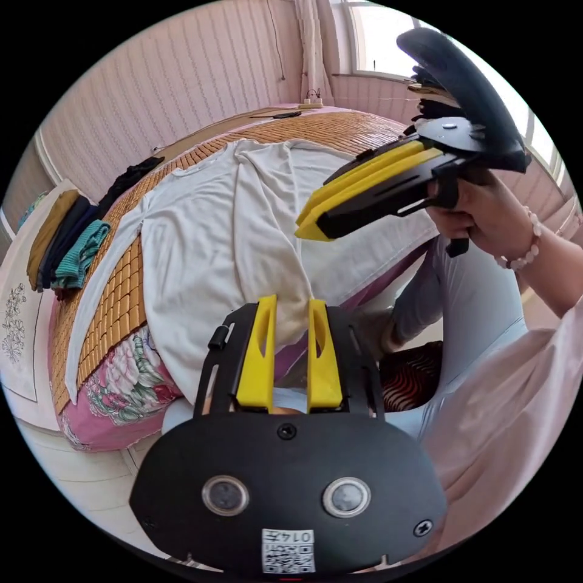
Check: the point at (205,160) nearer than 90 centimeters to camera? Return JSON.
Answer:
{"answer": true}
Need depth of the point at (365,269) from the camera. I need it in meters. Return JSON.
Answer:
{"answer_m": 0.233}
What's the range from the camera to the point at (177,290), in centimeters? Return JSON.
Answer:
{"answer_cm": 20.3}
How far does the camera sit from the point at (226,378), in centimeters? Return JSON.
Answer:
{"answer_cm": 6.6}
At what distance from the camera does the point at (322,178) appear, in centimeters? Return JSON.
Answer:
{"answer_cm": 26.9}
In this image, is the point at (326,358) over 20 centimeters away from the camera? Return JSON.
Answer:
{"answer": false}
